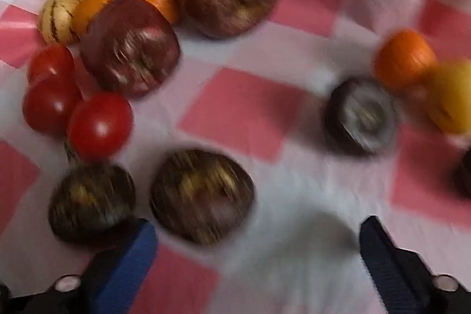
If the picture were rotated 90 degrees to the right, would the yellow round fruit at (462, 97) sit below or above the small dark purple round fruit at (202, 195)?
Below.
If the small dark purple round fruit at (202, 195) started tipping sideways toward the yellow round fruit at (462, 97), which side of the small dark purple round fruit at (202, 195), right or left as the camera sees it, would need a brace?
Right.
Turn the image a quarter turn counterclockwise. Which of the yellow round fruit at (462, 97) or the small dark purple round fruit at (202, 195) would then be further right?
The small dark purple round fruit.
